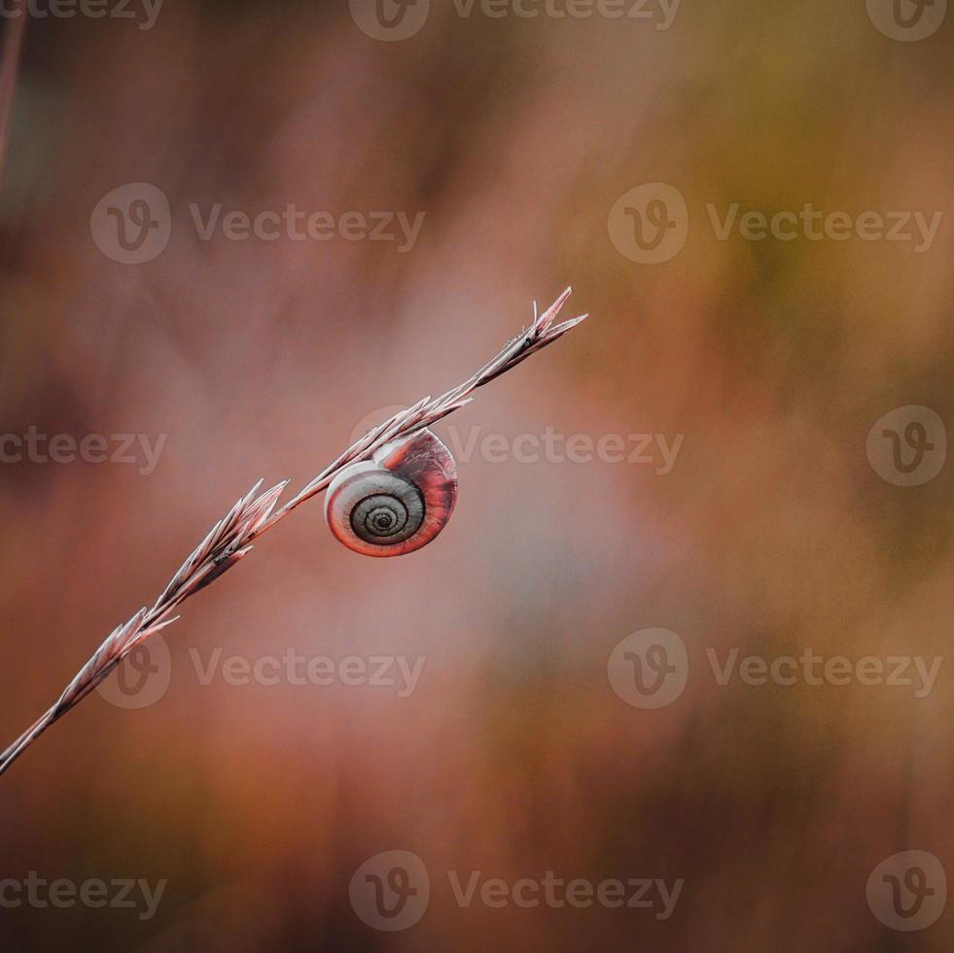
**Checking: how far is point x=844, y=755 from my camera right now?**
From where the picture was taken, point x=844, y=755 is about 13.9 centimetres away.

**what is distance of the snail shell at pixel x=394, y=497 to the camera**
The snail shell at pixel x=394, y=497 has a depth from the camera of 10.1 centimetres.

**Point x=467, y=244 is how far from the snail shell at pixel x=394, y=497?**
Between the snail shell at pixel x=394, y=497 and point x=467, y=244, the distance is 4.9 centimetres.

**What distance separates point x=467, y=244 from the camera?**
The distance from the camera to point x=467, y=244 is 13.9 centimetres.

